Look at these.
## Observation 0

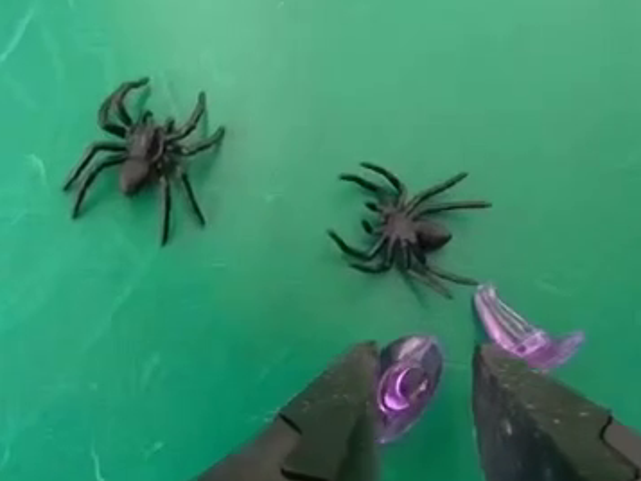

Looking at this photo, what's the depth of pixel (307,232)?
0.123 m
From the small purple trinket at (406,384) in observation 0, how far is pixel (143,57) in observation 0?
0.088 m
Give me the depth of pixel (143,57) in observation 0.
0.129 m
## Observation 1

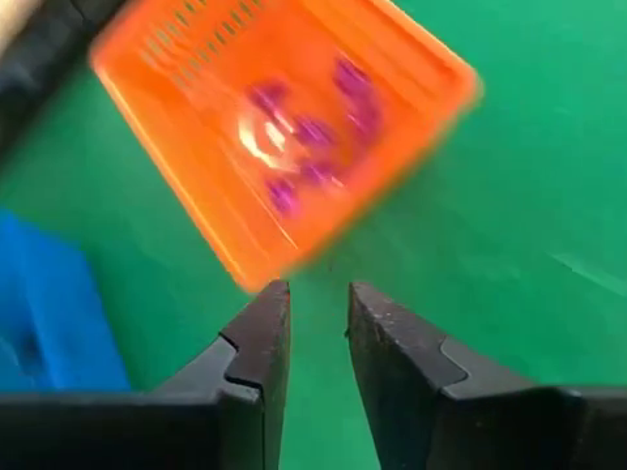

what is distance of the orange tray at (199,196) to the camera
0.181 m
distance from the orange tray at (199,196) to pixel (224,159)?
0.059 m
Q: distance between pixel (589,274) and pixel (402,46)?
0.115 m
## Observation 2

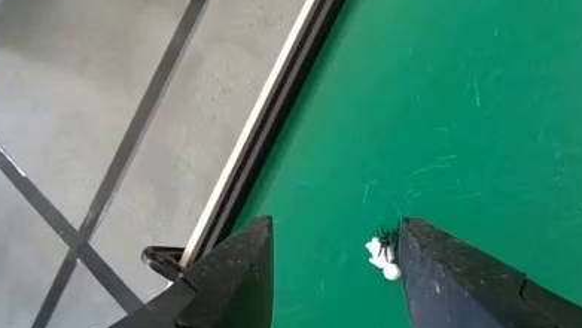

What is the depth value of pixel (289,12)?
1.485 m
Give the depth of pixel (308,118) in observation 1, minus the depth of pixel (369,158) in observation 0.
0.093 m
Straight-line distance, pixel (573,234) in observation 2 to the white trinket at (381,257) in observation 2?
0.136 m
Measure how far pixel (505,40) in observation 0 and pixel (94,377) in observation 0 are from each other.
0.119 m
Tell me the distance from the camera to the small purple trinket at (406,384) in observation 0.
0.115 m
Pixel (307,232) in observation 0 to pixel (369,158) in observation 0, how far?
0.022 m
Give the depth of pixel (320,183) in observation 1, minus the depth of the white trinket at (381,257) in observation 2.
-0.167 m
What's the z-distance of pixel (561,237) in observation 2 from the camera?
0.332 m
